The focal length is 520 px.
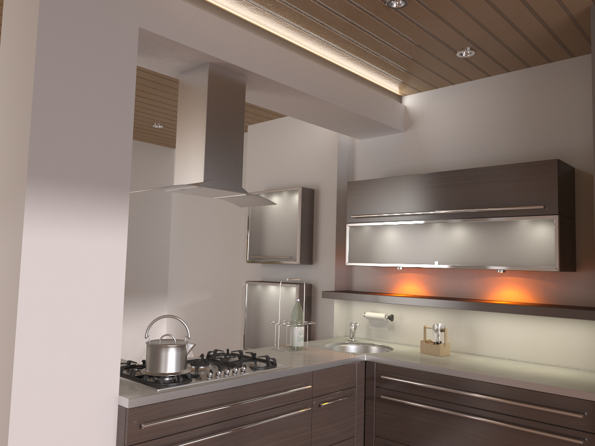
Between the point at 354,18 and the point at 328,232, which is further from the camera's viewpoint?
the point at 328,232

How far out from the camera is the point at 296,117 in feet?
11.3

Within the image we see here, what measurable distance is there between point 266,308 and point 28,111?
8.59 ft

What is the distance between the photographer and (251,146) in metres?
4.65

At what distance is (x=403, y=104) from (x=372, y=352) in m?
1.80

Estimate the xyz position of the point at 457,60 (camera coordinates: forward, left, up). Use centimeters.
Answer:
(310, -96, 98)

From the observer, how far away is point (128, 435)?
6.55 feet

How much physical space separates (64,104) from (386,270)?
251cm

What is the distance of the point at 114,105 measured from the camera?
208cm

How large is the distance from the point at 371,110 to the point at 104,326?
2218 mm

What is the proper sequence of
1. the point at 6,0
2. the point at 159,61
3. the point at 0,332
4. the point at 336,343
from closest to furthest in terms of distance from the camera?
the point at 0,332
the point at 6,0
the point at 159,61
the point at 336,343

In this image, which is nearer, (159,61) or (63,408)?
(63,408)

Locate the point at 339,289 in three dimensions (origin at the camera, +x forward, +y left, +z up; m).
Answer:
(3.93, -0.32, -0.51)

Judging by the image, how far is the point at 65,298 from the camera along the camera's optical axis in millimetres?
1913

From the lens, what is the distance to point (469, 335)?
3307 millimetres

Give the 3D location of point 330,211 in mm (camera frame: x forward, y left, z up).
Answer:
(3975, -253, 87)

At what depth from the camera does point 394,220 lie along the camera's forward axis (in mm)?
3389

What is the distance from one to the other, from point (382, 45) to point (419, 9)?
1.42ft

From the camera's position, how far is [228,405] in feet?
7.63

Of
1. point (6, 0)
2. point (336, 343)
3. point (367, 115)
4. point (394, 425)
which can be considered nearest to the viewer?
point (6, 0)

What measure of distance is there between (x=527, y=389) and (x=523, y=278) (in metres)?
0.80

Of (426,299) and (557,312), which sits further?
(426,299)

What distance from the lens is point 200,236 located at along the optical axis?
5.31 metres
